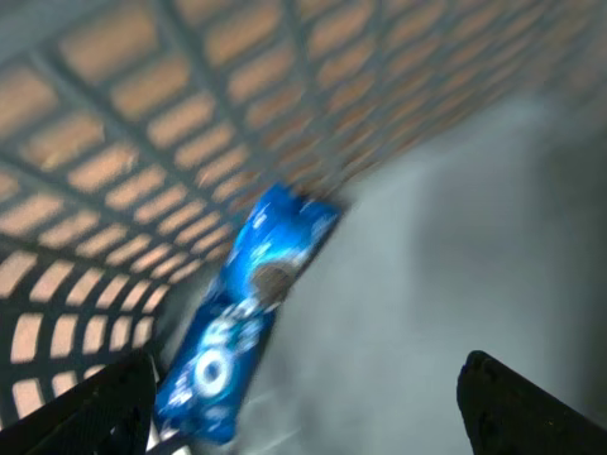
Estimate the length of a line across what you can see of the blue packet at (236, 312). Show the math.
Actual size ≈ 5.3 cm
Opposite edges: (204, 297), (270, 328)
Size in pixels = √((270 − 204)² + (328 − 297)²) = 73 px
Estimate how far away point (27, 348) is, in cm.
20.2
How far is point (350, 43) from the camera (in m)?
0.170
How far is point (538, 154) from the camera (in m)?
0.301
